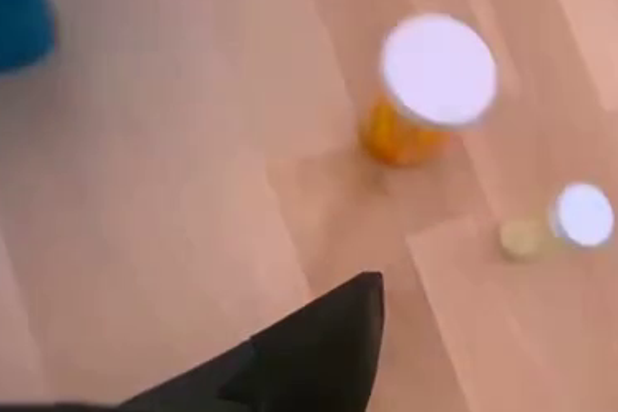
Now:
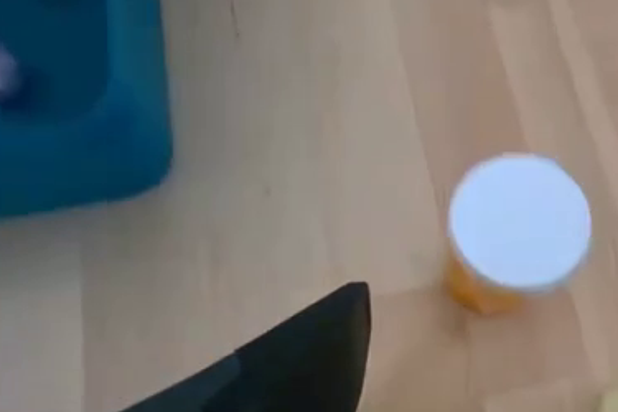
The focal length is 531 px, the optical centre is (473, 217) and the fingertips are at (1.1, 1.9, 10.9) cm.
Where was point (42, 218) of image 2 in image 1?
out of view
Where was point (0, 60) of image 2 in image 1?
out of view
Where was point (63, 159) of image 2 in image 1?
out of view
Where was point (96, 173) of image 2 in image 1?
out of view
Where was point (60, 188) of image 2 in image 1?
out of view
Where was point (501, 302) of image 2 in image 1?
[421, 148]
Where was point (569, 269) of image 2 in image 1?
[480, 110]
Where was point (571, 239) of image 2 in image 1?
[481, 83]
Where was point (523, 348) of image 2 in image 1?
[434, 191]
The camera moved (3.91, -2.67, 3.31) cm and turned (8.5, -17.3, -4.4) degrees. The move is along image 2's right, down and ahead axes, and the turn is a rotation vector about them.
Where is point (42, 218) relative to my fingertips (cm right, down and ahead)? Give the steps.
In image 1: out of view, so can't triangulate
Estimated depth ≈ 22.1 cm
Right of the camera ≈ -18.2 cm
Down from the camera ≈ 0.0 cm
From the fingertips = (right, down, depth) - fingertips = (-18.2, 0.0, 22.1) - (1.1, 1.9, 10.9) = (-19.3, -1.9, 11.2) cm
Is that point where the fingertips would close? no
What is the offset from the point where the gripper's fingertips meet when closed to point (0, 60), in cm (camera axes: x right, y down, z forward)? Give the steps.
In image 1: out of view, so can't triangulate
Estimated depth ≈ 20.8 cm
Right of the camera ≈ -18.8 cm
Down from the camera ≈ -6.2 cm
From the fingertips = (right, down, depth) - fingertips = (-18.8, -6.2, 20.8) - (1.1, 1.9, 10.9) = (-19.9, -8.1, 9.9) cm
Is that point where the fingertips would close? no
